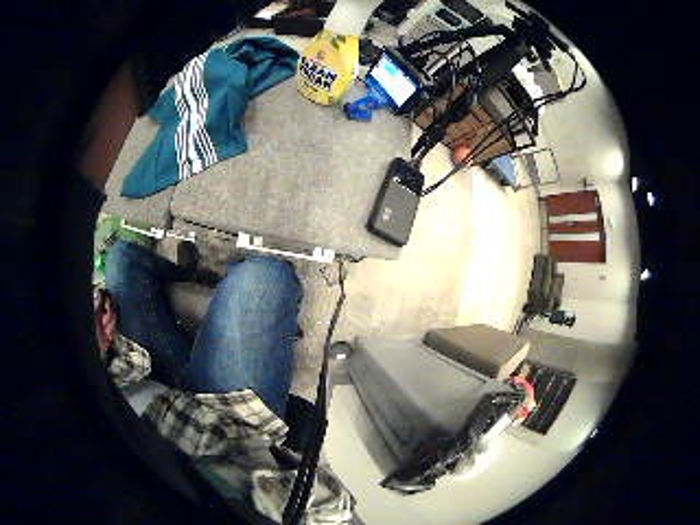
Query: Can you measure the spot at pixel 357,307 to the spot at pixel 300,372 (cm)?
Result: 49.8 cm
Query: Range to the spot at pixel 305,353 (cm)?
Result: 77.4 cm
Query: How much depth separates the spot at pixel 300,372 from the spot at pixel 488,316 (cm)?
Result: 53.5 cm
